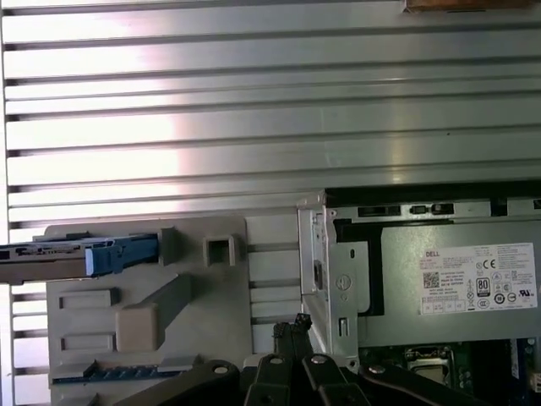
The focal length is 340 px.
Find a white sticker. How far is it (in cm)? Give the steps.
Position in the image: (483, 278)
Edges: (421, 282), (534, 275)
Apparent span = √((534 − 421)² + (282 − 275)²) = 113 px
Physical span ≈ 7.5 cm
Distance from the camera = focal length × physical span ÷ apparent span = 340 × 7.5 ÷ 113 = 22.6 cm
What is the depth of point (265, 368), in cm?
10.4
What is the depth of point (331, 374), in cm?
10.2
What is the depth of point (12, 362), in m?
0.361
